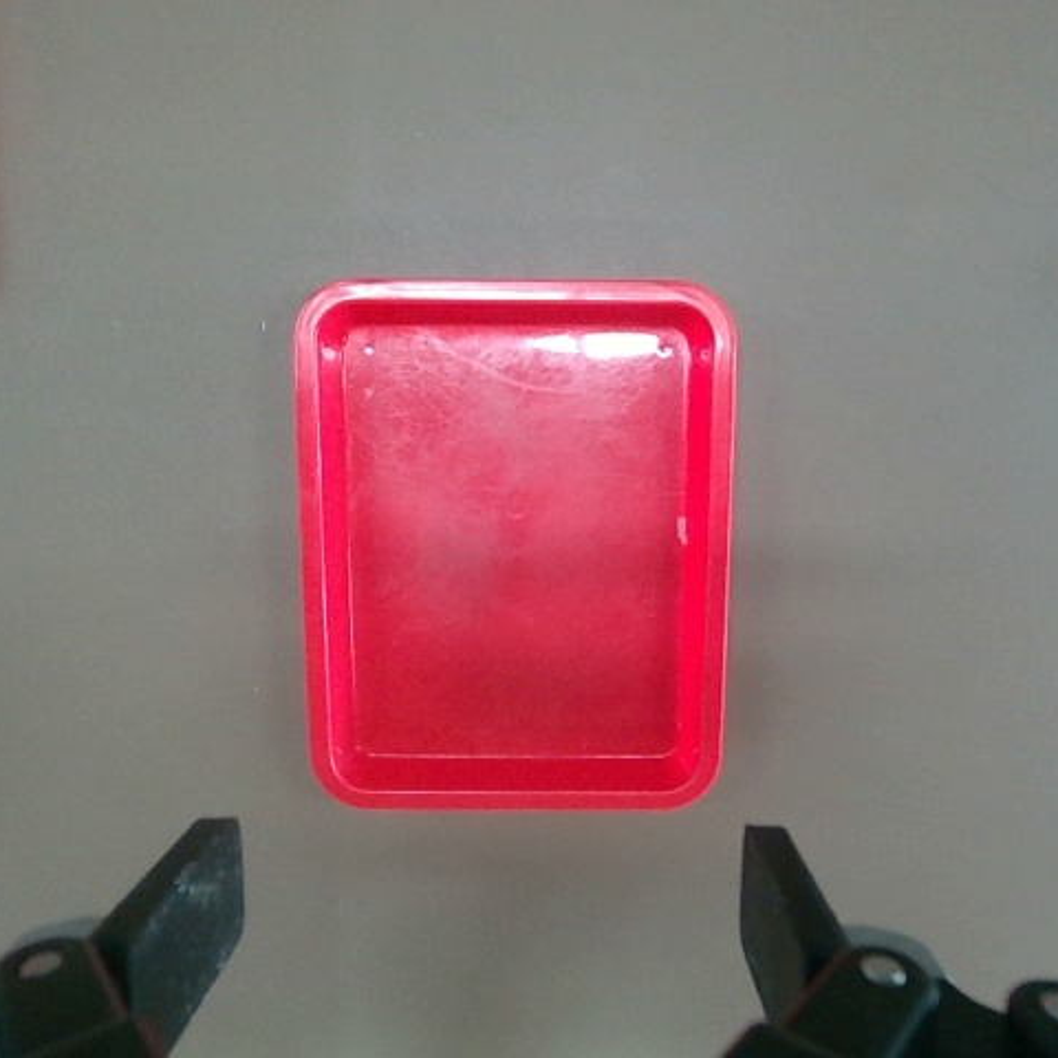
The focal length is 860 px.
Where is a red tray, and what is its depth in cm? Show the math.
Pixel: (514, 446)
Opposite edges: (515, 283), (515, 805)
Size in the image = 805 − 283 = 522 px
Physical size ≈ 33.0 cm
Distance from the camera = focal length × physical size ÷ size in the image = 860 × 33.0 ÷ 522 = 54.4 cm
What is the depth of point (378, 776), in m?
0.564
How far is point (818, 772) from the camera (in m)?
0.580
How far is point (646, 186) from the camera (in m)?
0.522
